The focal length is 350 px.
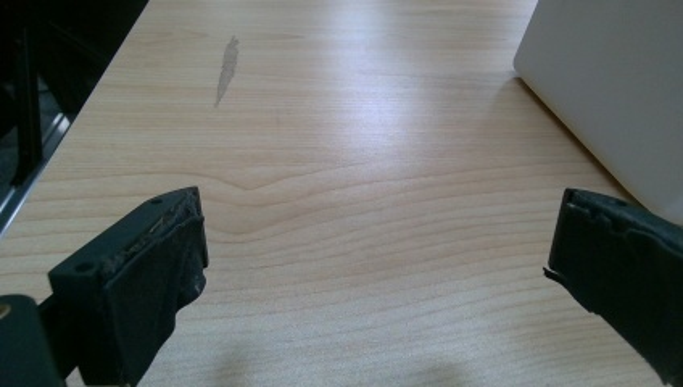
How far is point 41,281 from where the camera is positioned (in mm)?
122

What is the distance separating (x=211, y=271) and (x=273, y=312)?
2.9 cm

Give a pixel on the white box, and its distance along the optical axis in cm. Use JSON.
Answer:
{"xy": [612, 89], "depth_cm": 18.2}

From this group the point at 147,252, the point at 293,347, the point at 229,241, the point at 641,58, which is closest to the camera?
the point at 147,252

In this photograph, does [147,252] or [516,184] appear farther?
[516,184]

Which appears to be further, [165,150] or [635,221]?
[165,150]

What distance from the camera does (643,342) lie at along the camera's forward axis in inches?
2.74

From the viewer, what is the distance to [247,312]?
121 millimetres

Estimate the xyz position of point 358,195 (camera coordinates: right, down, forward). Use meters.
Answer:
(0.008, 0.001, 0.164)

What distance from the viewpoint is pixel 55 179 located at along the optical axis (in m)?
0.15

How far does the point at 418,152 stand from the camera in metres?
0.19

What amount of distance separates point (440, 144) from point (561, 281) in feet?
0.40

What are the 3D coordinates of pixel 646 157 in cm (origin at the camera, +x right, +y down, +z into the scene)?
(14.5, -1.7, 16.5)

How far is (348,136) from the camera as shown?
0.19 meters

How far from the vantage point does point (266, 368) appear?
0.358 feet

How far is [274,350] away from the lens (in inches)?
4.46

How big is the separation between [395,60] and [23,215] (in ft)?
0.78

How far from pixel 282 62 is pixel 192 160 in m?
0.11
